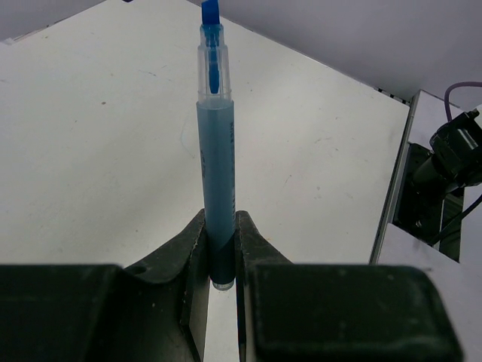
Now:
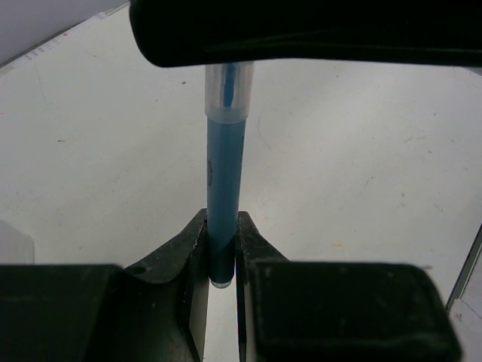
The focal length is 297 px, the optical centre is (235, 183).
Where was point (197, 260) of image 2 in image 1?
on the gripper
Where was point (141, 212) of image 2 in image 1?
[64, 232]
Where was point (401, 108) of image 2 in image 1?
[309, 115]
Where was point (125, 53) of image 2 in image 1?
[38, 77]
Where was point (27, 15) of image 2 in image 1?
out of view
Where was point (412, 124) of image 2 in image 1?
[319, 127]
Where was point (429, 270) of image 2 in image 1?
[347, 250]
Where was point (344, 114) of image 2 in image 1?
[260, 122]
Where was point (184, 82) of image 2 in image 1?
[103, 102]
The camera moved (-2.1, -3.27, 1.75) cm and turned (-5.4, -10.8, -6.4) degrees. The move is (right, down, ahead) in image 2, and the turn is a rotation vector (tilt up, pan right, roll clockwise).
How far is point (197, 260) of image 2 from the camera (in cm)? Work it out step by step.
Same point in image 1: it moves with the camera, so can't triangulate
Estimated depth ~ 9.2 cm
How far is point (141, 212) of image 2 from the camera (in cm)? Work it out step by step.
Same point in image 1: (64, 232)
Lens distortion: small
Without the rotation = (64, 232) rotated by (5.4, 10.8, 6.4) degrees = (131, 186)
Parallax in y = 186 - 212 = -26 px
Pixels from centre = 186 - 183 = 3 px
Depth = (focal length * move down - pixels from centre * move ahead) / parallax = (297 * (-3.27) - 3 * 1.75) / (-26) = (-971.19 - 5.25) / (-26) = -976.44 / (-26) = 37.6 cm
